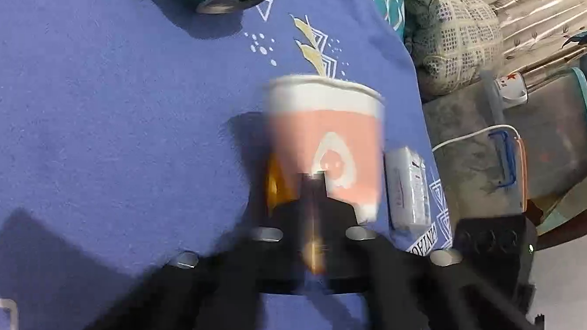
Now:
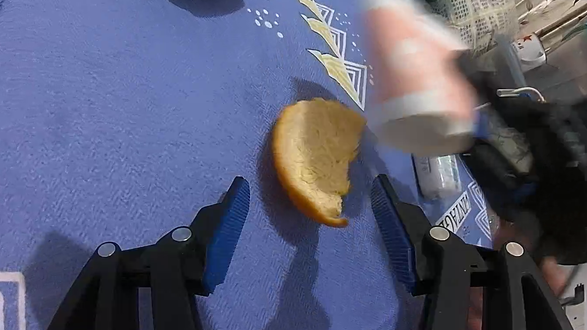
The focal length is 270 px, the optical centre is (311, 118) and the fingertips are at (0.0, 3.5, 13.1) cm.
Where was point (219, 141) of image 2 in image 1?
[208, 174]
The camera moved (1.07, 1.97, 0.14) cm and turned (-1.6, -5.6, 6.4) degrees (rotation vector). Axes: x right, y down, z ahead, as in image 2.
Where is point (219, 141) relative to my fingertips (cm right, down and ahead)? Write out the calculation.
In image 1: (208, 174)
Lens distortion: too large to triangulate
Estimated depth ~ 14.0 cm
Right of the camera ~ -5.0 cm
Down from the camera ~ 1.2 cm
Offset = (right, down, depth) - fingertips = (-5.0, 1.2, 14.0) - (0.0, 3.5, 13.1) = (-5.0, -2.3, 0.9) cm
Between the fingers? no
